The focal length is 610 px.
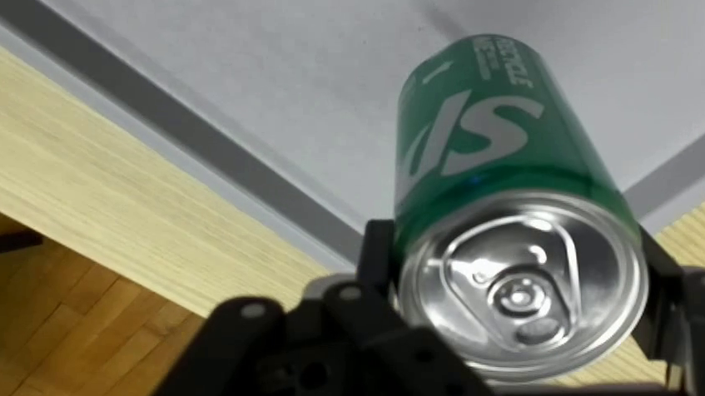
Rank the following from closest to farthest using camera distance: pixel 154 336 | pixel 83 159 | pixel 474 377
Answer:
pixel 474 377
pixel 83 159
pixel 154 336

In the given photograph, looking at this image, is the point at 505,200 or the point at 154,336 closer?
the point at 505,200

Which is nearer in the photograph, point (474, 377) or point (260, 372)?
point (474, 377)

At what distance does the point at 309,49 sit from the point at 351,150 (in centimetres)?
5.4

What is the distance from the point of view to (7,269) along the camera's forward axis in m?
1.38

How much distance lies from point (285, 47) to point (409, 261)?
0.16 m

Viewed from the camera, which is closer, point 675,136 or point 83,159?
point 675,136

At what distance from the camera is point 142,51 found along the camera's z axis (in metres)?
0.28

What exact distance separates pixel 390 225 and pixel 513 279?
0.04m

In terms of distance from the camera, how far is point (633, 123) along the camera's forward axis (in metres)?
0.27

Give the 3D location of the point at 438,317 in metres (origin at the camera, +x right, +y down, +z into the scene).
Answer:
(0.020, 0.028, 0.142)

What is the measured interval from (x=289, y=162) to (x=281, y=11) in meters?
0.08

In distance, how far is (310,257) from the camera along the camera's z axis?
0.32 meters

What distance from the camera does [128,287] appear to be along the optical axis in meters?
1.39

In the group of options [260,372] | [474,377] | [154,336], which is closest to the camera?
[474,377]

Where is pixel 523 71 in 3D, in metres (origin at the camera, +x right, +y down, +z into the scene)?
(0.050, -0.038, 0.176)

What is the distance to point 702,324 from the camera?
9.7 cm

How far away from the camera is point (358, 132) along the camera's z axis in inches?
11.35

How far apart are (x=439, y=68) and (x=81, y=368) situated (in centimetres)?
161.9

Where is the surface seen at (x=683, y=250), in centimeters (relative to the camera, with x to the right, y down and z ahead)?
(17.4, 2.8, 31.1)

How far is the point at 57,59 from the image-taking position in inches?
10.55

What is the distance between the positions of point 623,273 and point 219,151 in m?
0.21

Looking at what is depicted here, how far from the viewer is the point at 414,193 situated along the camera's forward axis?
0.15 metres
